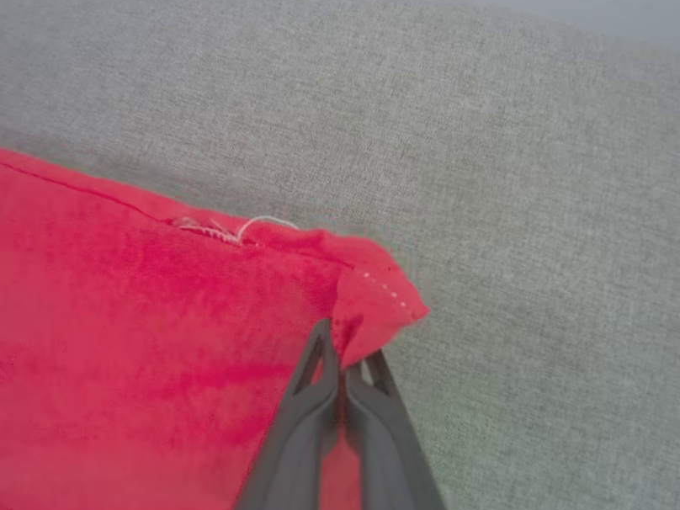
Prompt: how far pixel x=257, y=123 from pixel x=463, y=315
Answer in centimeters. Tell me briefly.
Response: Estimated: 12.3 cm.

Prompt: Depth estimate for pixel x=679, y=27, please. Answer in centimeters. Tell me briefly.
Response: About 33.4 cm.

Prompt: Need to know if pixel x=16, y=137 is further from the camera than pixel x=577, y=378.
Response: yes

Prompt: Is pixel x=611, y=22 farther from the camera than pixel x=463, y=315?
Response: yes

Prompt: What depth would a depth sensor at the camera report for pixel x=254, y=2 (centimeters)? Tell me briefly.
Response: It's 21.5 cm away.

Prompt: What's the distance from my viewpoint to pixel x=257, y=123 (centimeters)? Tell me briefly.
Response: About 18.9 cm from the camera.

